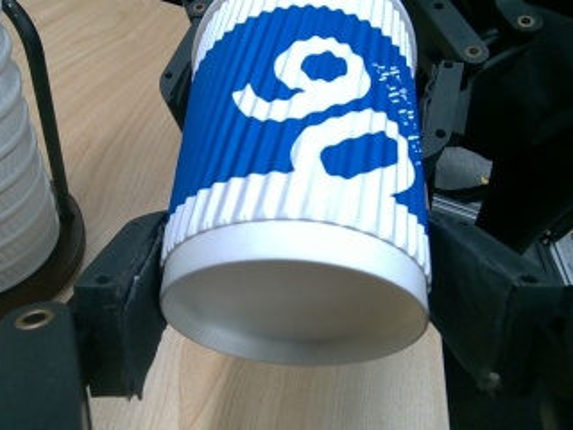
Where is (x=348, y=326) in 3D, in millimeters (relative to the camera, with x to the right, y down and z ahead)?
(13, 23, 83)

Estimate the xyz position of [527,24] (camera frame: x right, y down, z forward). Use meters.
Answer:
(0.081, -0.064, 0.137)

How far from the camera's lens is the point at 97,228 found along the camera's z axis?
231 mm

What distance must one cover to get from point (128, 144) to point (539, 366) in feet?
0.94

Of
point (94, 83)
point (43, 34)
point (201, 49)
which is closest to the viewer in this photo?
point (201, 49)

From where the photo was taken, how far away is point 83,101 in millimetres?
310

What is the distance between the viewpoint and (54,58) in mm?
340

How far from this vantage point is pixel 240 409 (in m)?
0.18

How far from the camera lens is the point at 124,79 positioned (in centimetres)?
34.4

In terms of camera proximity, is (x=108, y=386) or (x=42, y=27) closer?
(x=108, y=386)

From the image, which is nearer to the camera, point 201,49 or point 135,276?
point 135,276

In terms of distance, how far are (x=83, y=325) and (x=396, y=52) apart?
0.08m

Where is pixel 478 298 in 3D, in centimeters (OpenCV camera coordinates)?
(3.5, 1.5, 7.5)

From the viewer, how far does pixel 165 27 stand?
1.418 feet

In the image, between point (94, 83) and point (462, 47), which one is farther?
point (94, 83)

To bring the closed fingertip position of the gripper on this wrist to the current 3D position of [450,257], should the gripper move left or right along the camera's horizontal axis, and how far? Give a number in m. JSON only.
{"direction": "right", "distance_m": 0.034}

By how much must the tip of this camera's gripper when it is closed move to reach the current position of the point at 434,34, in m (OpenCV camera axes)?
(0.051, -0.070, 0.025)

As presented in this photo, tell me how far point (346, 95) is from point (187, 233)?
0.04 meters

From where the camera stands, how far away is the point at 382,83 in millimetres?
80

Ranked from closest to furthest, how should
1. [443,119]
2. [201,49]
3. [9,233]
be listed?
[201,49] < [443,119] < [9,233]

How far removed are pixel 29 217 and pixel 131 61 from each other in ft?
0.82

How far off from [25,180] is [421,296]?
167 mm

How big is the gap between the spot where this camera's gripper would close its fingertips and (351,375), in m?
0.13

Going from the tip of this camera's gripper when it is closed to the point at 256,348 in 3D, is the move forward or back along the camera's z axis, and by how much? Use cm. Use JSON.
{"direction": "back", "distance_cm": 2.3}

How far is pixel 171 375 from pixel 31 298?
0.261ft

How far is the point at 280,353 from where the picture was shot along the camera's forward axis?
0.09m

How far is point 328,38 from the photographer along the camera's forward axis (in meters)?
0.08
